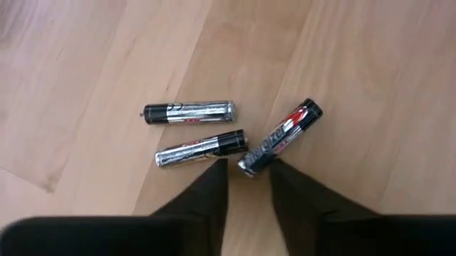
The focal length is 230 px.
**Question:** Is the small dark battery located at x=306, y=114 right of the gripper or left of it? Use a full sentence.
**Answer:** To line up with the small dark battery located at x=306, y=114, the gripper must shift right.

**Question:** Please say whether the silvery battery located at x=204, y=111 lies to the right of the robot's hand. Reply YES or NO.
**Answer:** NO

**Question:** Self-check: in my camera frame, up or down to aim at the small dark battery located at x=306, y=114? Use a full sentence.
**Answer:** As shown by the wrist cam, the gripper reaches the small dark battery located at x=306, y=114 in aim by moving up.

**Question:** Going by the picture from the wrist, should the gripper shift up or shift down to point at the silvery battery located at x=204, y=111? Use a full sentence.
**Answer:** To aim directly at the silvery battery located at x=204, y=111, the end effector must shift, in its own camera frame, up.

